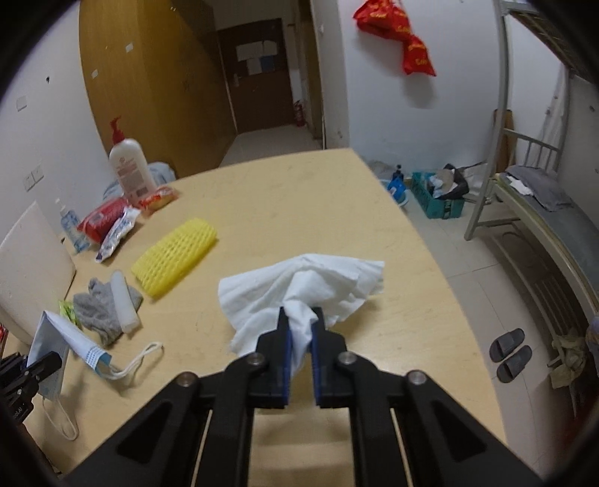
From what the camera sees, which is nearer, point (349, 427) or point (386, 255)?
point (349, 427)

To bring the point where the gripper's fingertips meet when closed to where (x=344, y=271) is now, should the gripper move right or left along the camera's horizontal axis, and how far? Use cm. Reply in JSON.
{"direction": "right", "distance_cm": 2.5}

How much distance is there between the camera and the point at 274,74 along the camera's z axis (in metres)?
2.869

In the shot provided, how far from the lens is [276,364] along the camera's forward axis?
7.7 centimetres

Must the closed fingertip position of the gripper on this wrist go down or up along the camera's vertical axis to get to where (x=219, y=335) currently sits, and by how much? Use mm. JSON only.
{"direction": "down", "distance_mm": 32}

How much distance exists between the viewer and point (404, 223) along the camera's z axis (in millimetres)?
252

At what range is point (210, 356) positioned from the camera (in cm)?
16.5

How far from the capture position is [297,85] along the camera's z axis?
3034 mm

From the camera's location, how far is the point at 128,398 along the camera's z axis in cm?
13.2

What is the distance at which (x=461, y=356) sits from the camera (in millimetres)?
136

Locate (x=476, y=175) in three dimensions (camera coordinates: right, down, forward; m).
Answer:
(1.368, -0.620, 1.314)

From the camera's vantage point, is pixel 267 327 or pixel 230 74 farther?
pixel 230 74

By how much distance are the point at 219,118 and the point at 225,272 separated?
317.5 cm

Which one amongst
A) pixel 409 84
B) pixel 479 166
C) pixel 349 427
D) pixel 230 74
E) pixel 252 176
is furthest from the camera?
pixel 230 74

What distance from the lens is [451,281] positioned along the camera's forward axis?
101.1cm

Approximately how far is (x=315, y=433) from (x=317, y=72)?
296.0cm

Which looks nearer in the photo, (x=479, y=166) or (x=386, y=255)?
(x=386, y=255)

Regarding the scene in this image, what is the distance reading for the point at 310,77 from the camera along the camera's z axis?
212.5 centimetres

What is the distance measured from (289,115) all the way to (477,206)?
11.170ft

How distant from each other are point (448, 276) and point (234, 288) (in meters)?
1.226

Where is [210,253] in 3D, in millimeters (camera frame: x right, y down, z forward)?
(-105, -2, 256)

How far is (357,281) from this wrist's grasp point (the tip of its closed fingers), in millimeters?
40

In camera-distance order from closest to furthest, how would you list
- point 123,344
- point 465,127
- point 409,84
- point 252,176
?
point 123,344
point 252,176
point 409,84
point 465,127

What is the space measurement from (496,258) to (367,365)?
155.4 cm

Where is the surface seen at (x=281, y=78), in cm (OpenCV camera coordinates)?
(-30.3, -288.6, 292.5)

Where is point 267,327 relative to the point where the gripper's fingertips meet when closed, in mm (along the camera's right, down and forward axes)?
(-20, 6, 0)

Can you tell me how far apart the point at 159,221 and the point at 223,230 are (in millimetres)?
150
